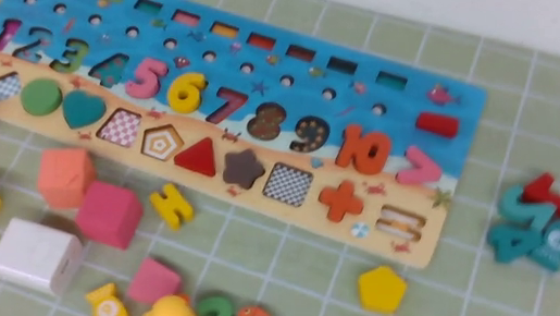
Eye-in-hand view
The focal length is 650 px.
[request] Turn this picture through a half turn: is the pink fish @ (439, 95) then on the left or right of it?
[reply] left
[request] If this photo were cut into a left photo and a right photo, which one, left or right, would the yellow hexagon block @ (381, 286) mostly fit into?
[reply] right
